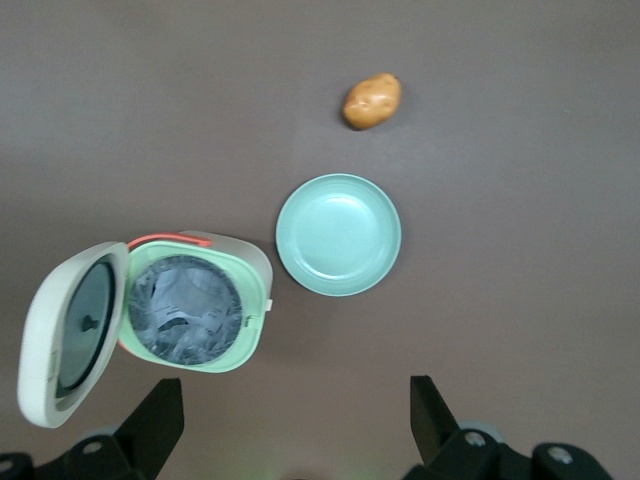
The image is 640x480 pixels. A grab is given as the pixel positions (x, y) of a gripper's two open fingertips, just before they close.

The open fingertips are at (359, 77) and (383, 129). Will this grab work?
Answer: Yes

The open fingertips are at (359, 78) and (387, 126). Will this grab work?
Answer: Yes

